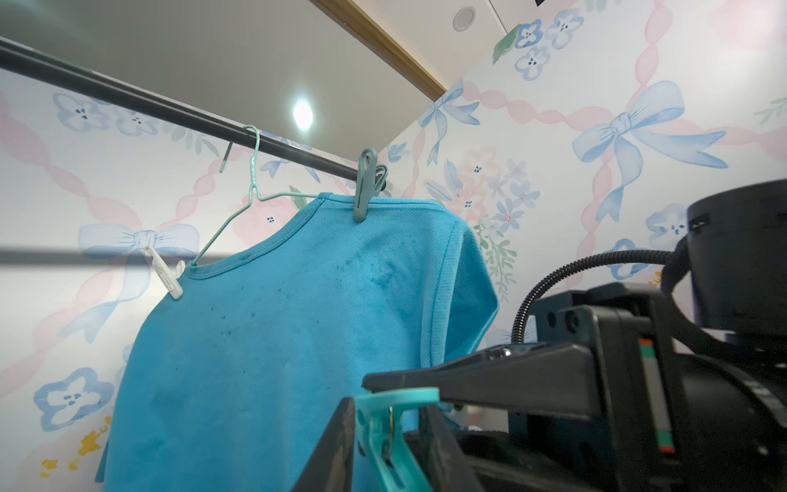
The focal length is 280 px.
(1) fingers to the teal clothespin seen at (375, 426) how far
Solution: Estimated at 0.7 cm.
